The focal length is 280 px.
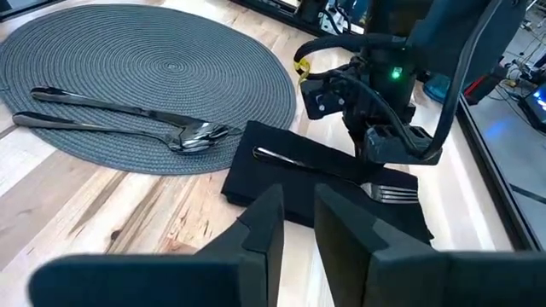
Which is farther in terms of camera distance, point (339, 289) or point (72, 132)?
point (72, 132)

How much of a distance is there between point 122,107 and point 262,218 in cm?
29.8

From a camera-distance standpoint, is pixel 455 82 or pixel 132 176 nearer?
pixel 455 82

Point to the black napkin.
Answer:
(283,180)

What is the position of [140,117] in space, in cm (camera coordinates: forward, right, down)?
(31.6, -14.7, -4.3)

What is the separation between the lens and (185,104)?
1.151ft

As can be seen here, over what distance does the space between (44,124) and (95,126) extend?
0.04 m

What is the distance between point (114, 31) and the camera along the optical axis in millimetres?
413

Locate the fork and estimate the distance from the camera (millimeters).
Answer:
(388, 194), 343 millimeters

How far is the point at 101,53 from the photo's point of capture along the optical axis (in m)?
0.37

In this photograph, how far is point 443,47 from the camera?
196 millimetres

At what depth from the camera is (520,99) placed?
2.98 m

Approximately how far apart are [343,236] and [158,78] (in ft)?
1.19

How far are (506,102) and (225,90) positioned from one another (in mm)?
3633

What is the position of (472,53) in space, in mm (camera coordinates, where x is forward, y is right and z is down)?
(182, 134, -67)

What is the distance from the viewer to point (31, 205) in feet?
0.73

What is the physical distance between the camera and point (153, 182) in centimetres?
26.7

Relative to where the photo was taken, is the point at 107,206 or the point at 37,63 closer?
the point at 107,206

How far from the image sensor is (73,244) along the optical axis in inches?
8.37
